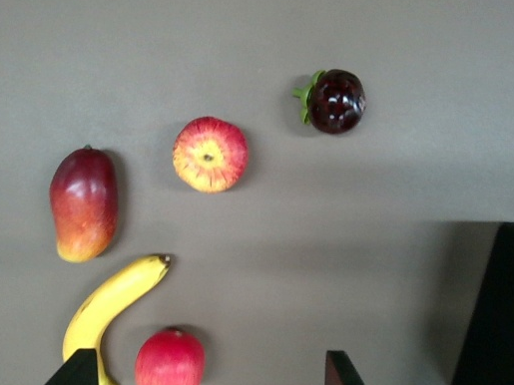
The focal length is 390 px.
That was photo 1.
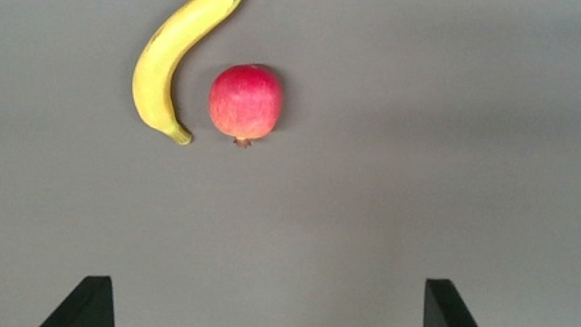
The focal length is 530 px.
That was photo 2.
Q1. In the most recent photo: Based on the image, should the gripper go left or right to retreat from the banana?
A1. Right.

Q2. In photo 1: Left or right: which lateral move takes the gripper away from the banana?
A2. Right.

